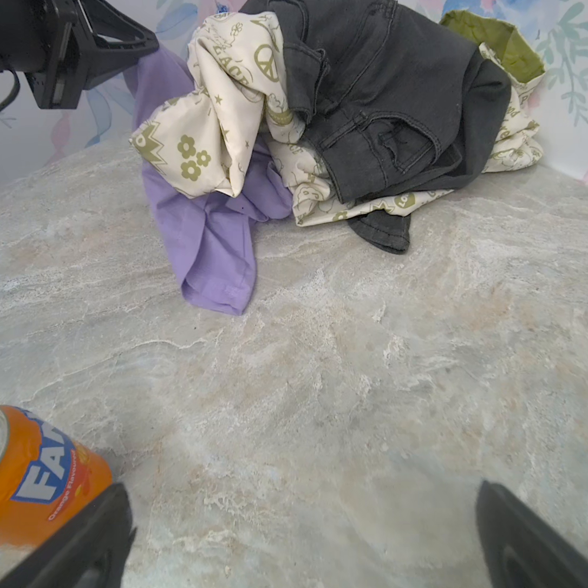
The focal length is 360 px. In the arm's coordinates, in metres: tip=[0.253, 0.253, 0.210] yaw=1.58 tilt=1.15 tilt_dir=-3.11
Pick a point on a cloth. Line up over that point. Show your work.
Cloth: at (197, 138)
Spot straight below the gripper: (316, 568)
Error right in the image: about -0.103 m
Error up in the image: about 0.306 m
Image right, in the arm's axes = (cos(yaw), sin(yaw)) = (cos(1.58), sin(1.58)) = (-0.009, 1.000)
Image up, in the arm's axes = (-sin(yaw), cos(yaw)) = (-1.000, -0.009)
Move = error right * image right + error up * image up = -0.103 * (-0.009, 1.000) + 0.306 * (-1.000, -0.009) = (-0.305, -0.106) m
New position = tip + move = (0.253, 0.253) + (-0.305, -0.106) = (-0.052, 0.147) m
Length of the move = sqrt((-0.305)^2 + (-0.106)^2) = 0.323 m
Lined up to begin with (within 0.02 m)? 0.323 >= 0.02, so no
